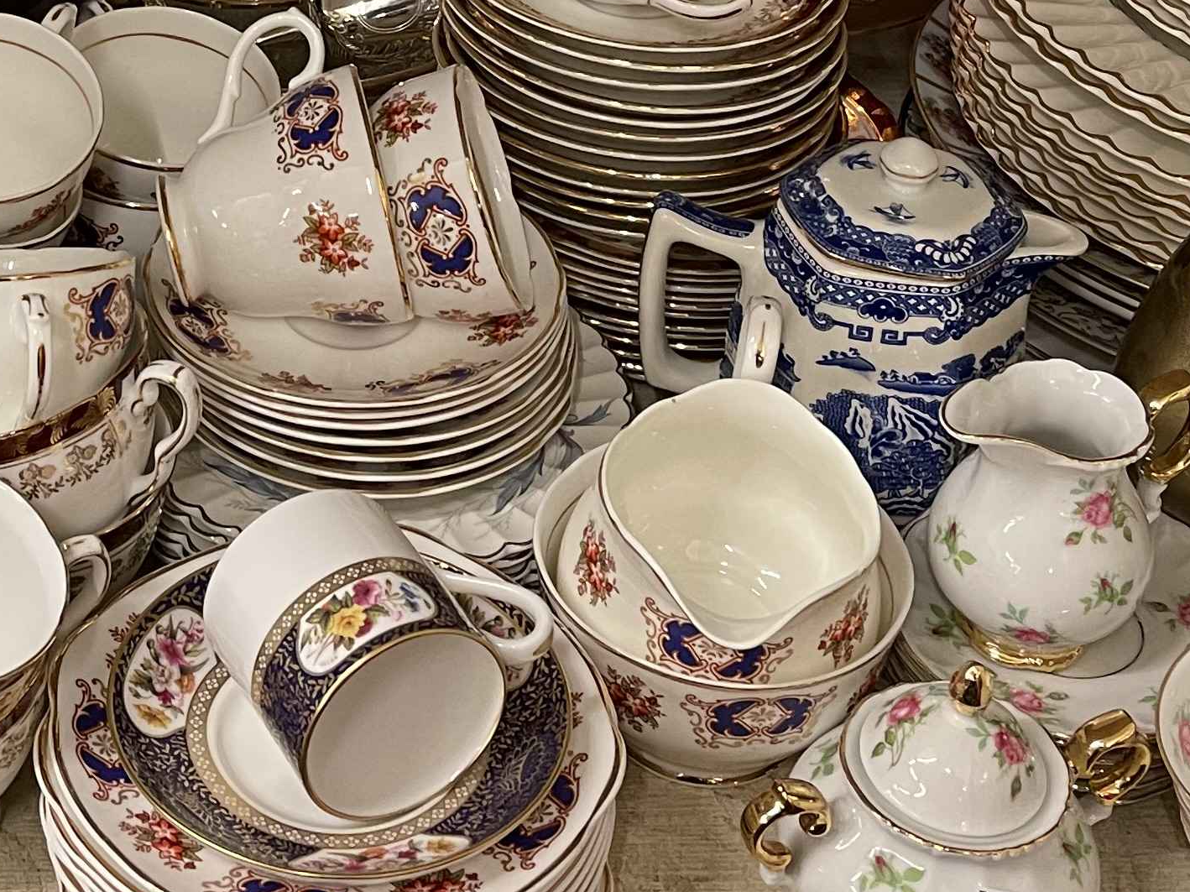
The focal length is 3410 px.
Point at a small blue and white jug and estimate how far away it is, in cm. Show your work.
Location: (871, 295)
Opposite edges: (641, 299), (1081, 248)
Size in pixels = sqrt((1081 - 641)^2 + (299 - 248)^2) = 443 px
True size: about 13.1 cm
Depth = focal length * true size / size in pixels = 3410 * 13.1 / 443 = 100.8 cm
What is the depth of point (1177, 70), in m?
1.074
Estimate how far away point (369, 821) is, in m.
0.892
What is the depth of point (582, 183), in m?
1.092
